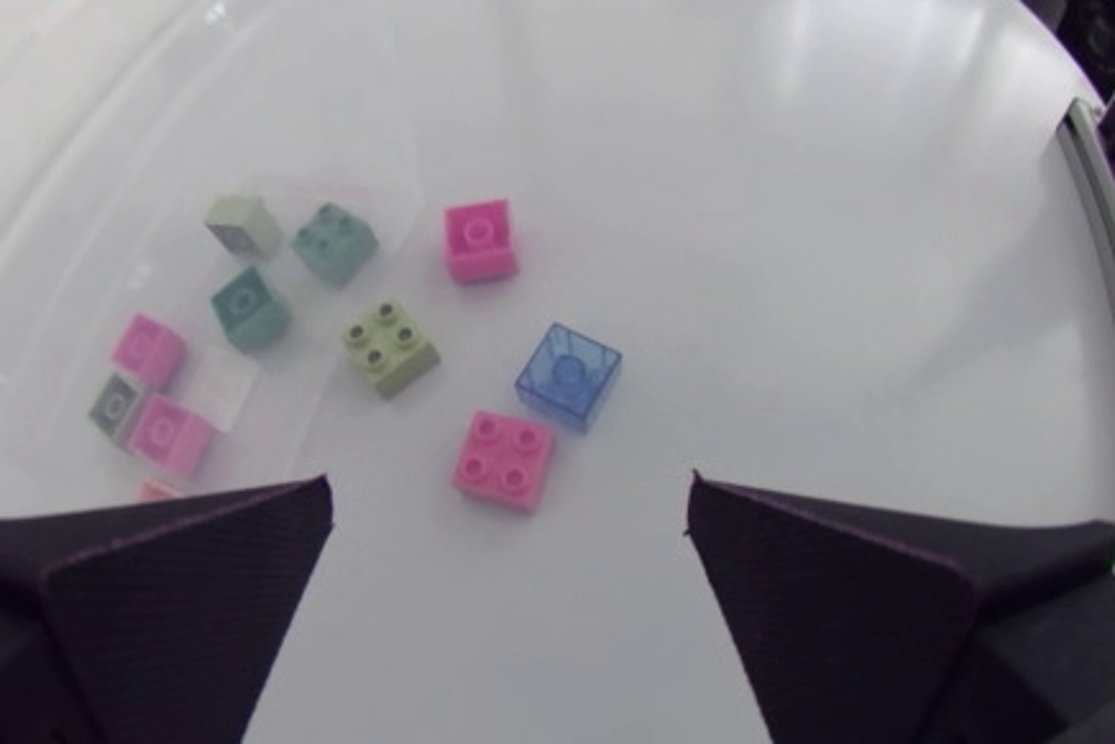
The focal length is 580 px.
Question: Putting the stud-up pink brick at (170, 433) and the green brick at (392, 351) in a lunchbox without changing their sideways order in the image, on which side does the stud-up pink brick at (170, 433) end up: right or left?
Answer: left

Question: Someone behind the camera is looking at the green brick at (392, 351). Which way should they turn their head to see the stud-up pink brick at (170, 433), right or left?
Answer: left

